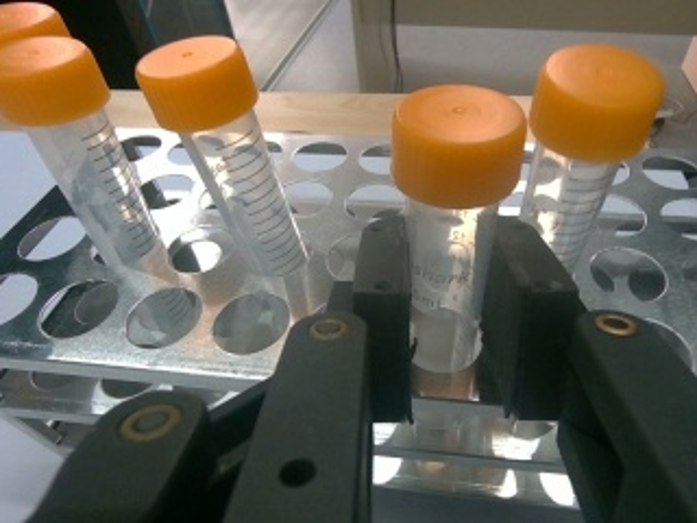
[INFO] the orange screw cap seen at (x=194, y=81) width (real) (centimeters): 2.0
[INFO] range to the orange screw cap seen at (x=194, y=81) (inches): 3.5
